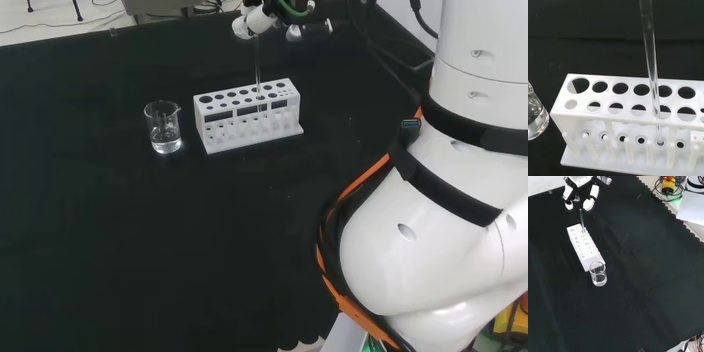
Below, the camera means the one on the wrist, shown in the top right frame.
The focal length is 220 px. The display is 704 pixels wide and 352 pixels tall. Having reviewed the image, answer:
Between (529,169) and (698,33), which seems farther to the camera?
(698,33)

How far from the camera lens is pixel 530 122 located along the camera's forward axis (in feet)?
1.135

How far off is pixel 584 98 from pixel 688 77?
0.697 ft

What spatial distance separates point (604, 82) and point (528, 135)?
0.153m

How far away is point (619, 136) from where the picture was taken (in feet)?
1.129

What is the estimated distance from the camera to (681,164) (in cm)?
30.2

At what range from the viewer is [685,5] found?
0.558 metres

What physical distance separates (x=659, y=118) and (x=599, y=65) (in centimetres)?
23.4

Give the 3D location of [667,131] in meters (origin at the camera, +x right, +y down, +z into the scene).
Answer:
(0.078, 0.066, 0.336)

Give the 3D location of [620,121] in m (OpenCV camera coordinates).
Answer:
(0.006, 0.041, 0.269)

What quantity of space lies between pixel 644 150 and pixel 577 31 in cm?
34.4

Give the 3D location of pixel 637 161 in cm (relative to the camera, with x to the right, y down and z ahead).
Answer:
(3.1, 10.3, 31.4)

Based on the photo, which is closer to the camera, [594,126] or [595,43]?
[594,126]

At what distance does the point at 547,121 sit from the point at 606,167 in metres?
0.130

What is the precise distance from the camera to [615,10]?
0.583 m

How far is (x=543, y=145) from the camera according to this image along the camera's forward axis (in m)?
0.358

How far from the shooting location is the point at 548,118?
38.2 cm

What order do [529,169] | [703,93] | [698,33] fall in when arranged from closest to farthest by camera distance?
[703,93]
[529,169]
[698,33]

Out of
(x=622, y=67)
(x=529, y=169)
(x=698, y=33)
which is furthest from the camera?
(x=698, y=33)

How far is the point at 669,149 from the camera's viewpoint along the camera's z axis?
27.2 centimetres

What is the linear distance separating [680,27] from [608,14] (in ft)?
0.610

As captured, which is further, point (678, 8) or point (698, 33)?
point (678, 8)

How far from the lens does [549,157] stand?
344mm
